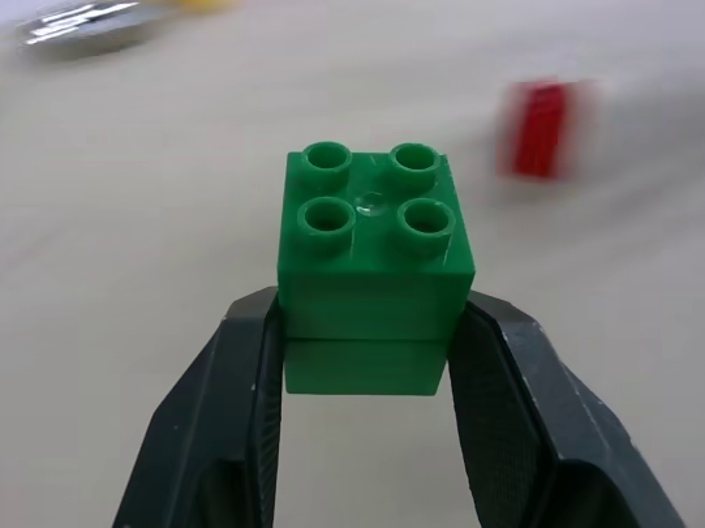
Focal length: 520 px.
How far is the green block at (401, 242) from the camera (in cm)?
8.9
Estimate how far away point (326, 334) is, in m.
0.09
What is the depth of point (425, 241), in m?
0.08
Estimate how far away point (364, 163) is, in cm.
9.8
